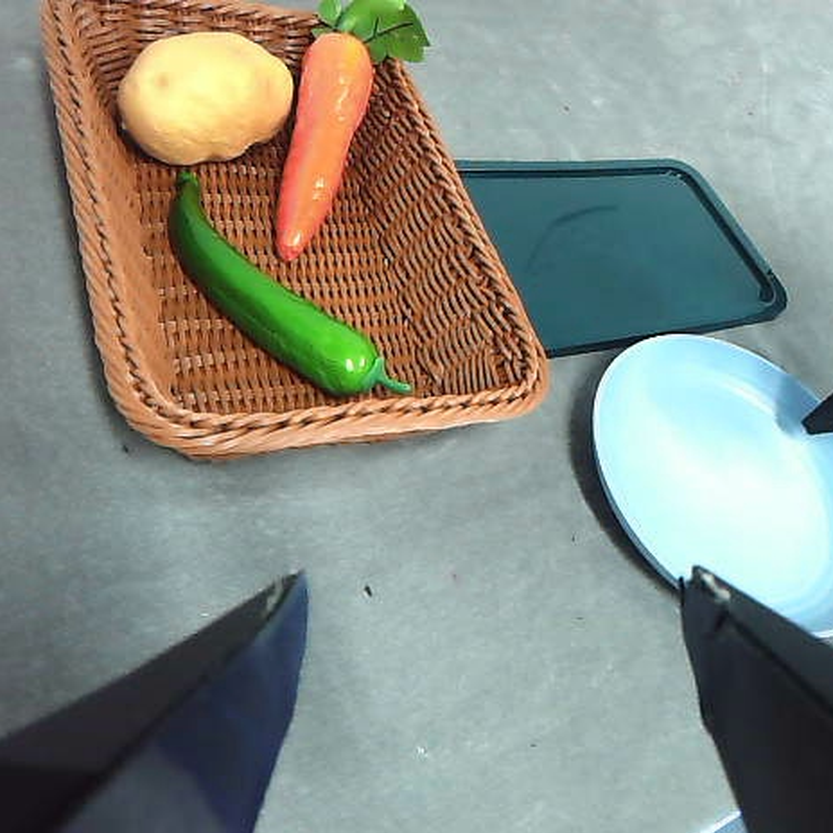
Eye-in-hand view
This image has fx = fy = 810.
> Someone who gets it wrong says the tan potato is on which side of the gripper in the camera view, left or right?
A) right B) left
A
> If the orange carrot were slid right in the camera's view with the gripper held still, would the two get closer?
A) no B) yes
B
